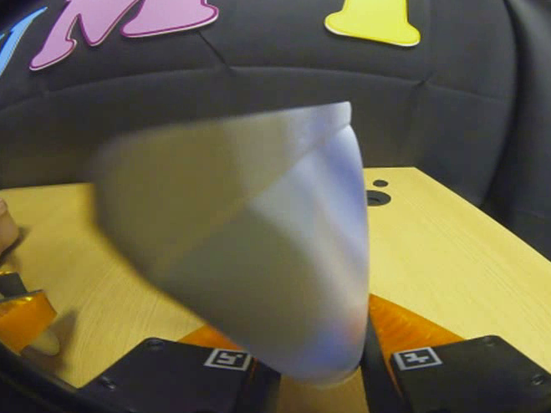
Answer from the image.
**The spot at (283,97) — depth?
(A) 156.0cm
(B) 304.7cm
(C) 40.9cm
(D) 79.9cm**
(C) 40.9cm

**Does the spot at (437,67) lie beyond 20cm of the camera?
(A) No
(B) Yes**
(B) Yes

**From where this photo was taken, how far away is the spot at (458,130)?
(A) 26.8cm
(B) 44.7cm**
(B) 44.7cm

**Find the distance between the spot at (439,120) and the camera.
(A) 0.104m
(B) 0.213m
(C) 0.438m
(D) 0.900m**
(C) 0.438m

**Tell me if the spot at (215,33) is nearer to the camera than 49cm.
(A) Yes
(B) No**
(A) Yes

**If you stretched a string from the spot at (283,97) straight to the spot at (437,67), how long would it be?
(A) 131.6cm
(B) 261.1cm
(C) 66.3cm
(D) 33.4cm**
(D) 33.4cm

